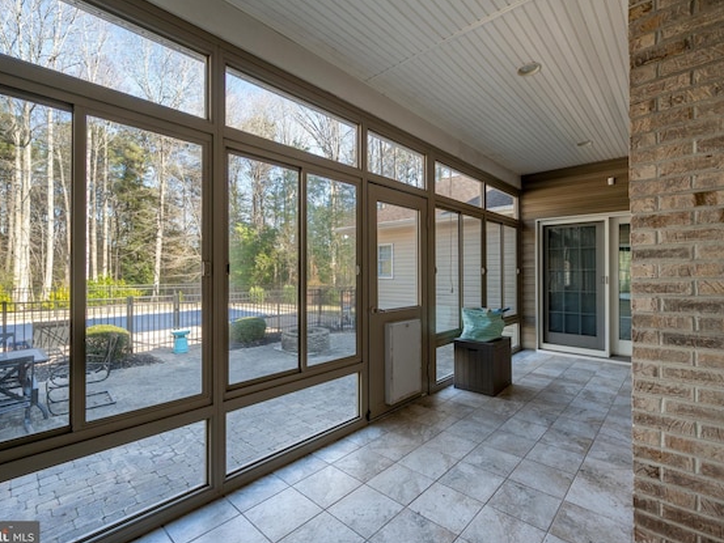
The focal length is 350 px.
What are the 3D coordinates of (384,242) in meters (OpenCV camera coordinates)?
(0.23, -0.29, 3.58)

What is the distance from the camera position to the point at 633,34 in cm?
147

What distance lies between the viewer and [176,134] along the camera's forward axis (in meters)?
2.07

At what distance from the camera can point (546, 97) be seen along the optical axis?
135 inches

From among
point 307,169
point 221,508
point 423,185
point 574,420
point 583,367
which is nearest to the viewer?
point 221,508

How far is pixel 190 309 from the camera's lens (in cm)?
216

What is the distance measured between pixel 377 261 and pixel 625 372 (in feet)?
13.0

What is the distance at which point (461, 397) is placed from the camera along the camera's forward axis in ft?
12.8

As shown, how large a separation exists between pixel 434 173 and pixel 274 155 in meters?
2.09

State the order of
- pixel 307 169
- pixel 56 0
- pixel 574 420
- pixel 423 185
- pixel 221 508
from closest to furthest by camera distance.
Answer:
pixel 56 0
pixel 221 508
pixel 307 169
pixel 574 420
pixel 423 185

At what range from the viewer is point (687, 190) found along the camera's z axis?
1346 mm

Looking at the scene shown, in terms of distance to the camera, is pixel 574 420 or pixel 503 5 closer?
pixel 503 5

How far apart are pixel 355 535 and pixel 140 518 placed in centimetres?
117

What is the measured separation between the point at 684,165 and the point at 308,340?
2456 mm

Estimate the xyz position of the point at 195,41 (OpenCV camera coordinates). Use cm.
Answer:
(-100, -139, 213)

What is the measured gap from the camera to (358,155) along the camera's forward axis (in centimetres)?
320

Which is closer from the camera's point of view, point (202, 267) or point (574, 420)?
point (202, 267)

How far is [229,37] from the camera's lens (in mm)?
2258

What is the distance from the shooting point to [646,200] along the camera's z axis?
1427mm

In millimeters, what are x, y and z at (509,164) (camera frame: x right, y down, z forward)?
(2349, -1700, 5515)

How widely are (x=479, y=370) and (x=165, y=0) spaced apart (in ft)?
13.6

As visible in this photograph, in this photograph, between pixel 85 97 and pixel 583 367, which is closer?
pixel 85 97

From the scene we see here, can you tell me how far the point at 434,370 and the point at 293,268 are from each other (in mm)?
2234
